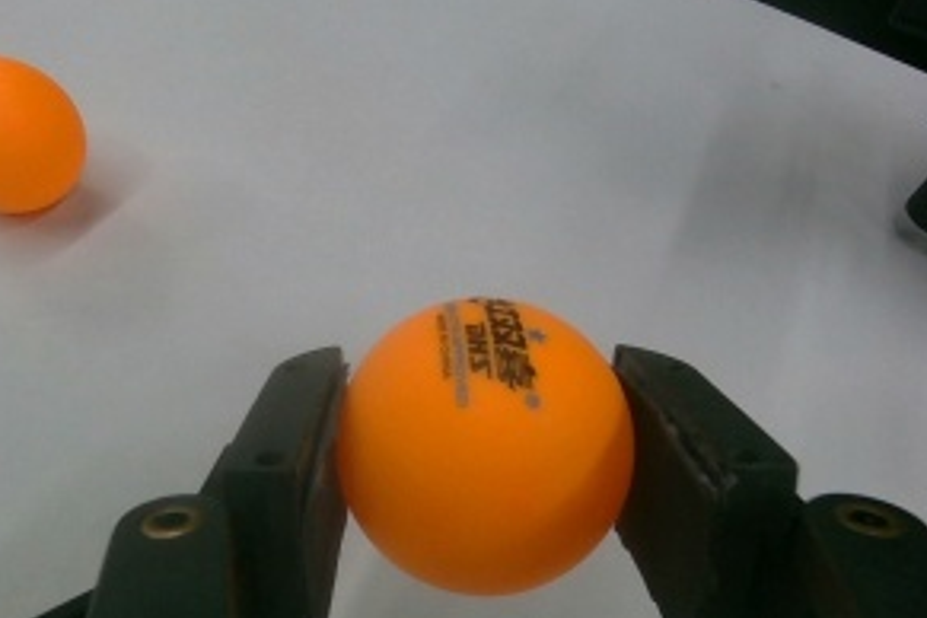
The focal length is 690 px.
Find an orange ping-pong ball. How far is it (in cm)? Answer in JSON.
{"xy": [488, 434], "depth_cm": 6.7}
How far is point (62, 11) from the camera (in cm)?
25.8
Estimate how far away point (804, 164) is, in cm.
29.1
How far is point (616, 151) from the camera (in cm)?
27.1
